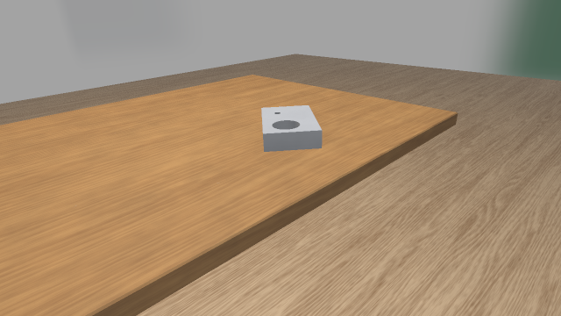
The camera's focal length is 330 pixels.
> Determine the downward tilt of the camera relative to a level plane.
25 deg.
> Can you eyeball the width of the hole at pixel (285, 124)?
0.05 meters.
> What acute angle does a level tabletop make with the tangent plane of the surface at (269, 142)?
90 deg.
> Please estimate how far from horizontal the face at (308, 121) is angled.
0 deg.
